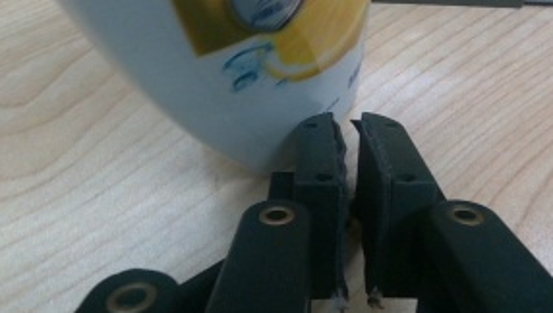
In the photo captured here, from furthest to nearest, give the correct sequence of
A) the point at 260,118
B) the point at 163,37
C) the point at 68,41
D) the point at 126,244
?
the point at 68,41 > the point at 126,244 > the point at 260,118 > the point at 163,37

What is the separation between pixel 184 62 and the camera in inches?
2.72

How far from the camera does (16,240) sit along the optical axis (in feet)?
0.37

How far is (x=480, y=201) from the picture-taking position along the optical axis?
0.10m

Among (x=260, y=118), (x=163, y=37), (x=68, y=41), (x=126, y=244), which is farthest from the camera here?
(x=68, y=41)

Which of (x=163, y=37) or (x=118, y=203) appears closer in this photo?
(x=163, y=37)

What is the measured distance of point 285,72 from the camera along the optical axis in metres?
0.08

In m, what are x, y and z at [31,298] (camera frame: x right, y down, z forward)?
(-0.059, 0.034, 0.107)

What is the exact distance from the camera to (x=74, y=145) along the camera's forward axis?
0.12 metres

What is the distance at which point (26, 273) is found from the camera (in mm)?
110

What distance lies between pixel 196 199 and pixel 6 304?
5.1cm

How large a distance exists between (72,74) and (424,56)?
110 millimetres

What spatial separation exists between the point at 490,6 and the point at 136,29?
0.12 meters

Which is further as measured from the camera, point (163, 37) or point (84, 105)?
point (84, 105)

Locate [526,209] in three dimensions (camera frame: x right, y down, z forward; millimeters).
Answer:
(64, 14, 103)

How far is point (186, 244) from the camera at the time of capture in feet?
0.35

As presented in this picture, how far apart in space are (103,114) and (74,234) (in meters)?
0.04

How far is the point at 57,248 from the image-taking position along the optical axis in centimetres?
11.2

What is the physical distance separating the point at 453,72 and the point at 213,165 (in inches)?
2.98

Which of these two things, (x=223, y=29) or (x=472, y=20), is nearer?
(x=223, y=29)

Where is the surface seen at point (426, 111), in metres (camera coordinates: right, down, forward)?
(0.043, -0.013, 0.117)

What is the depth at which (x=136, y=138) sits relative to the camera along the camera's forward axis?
0.12 meters

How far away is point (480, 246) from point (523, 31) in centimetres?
9.7
